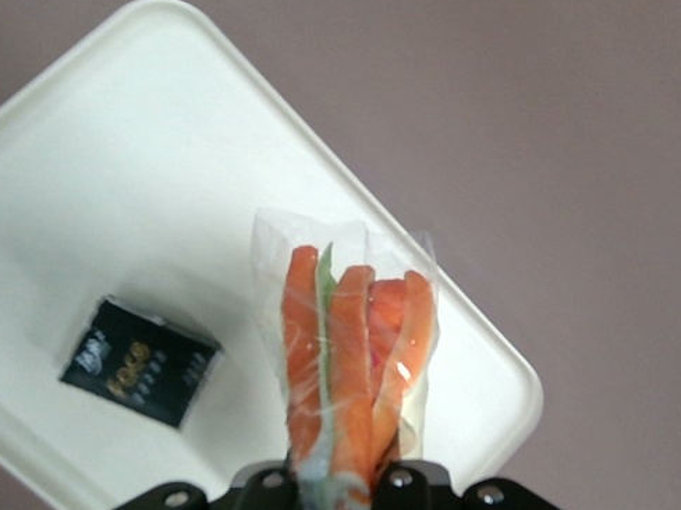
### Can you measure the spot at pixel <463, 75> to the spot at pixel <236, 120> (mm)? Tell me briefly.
approx 160 mm

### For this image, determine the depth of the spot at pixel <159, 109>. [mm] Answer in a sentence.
The camera is 342 mm from the spot at pixel <159, 109>.

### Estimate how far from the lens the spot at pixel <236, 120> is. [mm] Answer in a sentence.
It's 349 mm away.

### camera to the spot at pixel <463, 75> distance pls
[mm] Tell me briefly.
Estimated at 371 mm.

